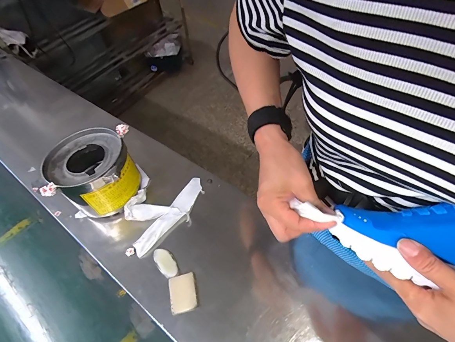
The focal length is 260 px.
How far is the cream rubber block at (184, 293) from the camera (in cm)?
41.1
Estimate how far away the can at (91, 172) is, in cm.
50.4
